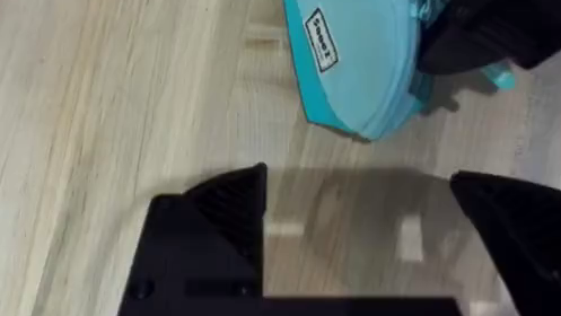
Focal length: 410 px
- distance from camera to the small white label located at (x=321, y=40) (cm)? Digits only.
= 23.1
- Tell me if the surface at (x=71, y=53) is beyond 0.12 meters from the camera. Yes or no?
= yes
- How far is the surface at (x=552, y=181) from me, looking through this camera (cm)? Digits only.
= 25.8
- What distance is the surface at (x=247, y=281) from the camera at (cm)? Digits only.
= 12.7
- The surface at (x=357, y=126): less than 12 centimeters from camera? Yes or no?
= no
